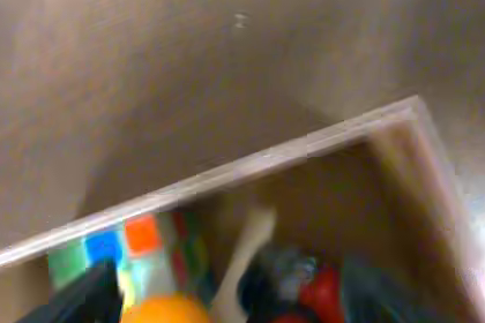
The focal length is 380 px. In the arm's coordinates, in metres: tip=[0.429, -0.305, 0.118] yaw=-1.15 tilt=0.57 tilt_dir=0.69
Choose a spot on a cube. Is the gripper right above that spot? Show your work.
Cube: at (122, 249)
Spot straight below the gripper: (268, 223)
Offset right in the image ≈ -0.061 m
Offset up in the image ≈ -0.008 m
Image right, in the arm's axes = (cos(yaw), sin(yaw)) = (cos(-1.15), sin(-1.15)) = (0.408, -0.913)
Image up, in the arm's axes = (-sin(yaw), cos(yaw)) = (0.913, 0.408)
Move = offset right × image right + offset up × image up = -0.061 × (0.408, -0.913) + (-0.008) × (0.913, 0.408) = (-0.032, 0.052) m
Target = tip + move = (0.429, -0.305) + (-0.032, 0.052) = (0.397, -0.253) m
Length of the move = √((-0.032)² + 0.052²) = 0.061 m
Lined up (within 0.02 m)? 0.061 ≥ 0.02, so no
